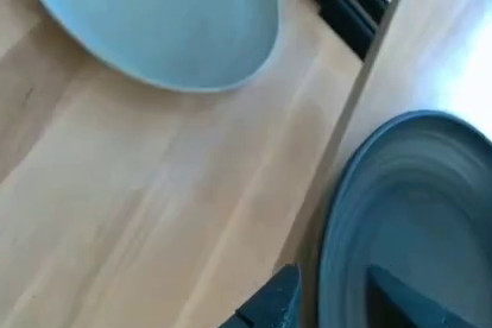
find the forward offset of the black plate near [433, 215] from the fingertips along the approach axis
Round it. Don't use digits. ten centimetres
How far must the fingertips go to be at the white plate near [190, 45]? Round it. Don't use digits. twenty-eight centimetres
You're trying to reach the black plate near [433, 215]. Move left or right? right
